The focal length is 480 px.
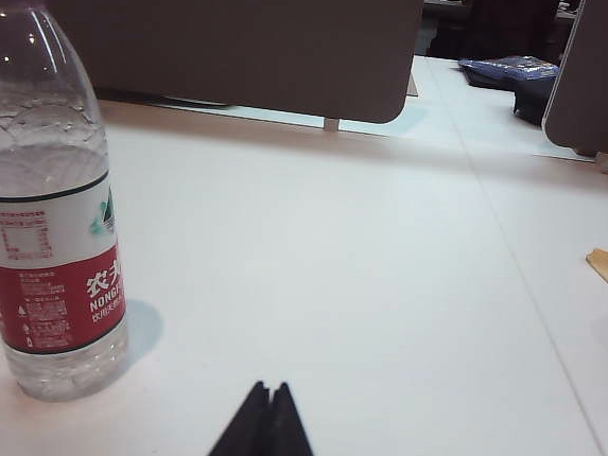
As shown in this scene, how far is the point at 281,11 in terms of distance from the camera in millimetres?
651

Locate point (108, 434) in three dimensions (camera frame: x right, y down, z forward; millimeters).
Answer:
(-105, 111, 268)

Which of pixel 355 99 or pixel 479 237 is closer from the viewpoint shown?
pixel 479 237

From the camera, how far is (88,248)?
24.7cm

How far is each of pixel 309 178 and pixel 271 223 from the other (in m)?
0.120

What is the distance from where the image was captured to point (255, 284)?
0.391 meters

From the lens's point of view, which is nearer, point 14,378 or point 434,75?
point 14,378

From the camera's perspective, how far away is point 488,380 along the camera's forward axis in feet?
1.062

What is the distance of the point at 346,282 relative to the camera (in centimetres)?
40.4

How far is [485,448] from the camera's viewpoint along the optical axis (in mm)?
279

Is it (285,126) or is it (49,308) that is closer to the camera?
(49,308)

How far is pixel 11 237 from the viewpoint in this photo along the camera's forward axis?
22.8cm

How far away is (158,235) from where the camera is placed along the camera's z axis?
0.441m

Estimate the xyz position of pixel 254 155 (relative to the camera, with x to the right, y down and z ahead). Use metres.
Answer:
(-0.065, -0.095, 0.628)

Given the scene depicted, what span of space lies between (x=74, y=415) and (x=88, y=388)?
15 mm

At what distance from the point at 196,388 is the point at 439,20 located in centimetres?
372.1

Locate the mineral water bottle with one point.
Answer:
(47, 207)

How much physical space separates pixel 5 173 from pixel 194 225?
0.251 m
